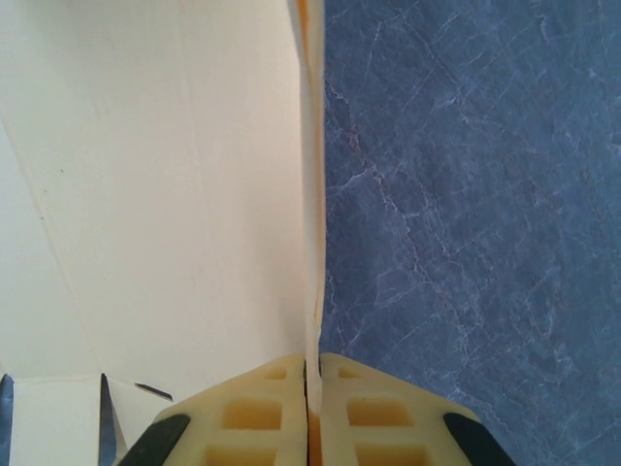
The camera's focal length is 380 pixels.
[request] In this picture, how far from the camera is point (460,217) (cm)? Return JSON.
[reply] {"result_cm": 21.3}
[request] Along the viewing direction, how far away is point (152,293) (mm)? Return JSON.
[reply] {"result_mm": 165}
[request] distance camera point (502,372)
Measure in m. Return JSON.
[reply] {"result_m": 0.238}
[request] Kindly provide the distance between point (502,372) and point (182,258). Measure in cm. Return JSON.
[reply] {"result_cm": 20.6}
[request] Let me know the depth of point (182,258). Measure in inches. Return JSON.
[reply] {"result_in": 6.5}
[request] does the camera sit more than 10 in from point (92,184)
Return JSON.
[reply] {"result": false}
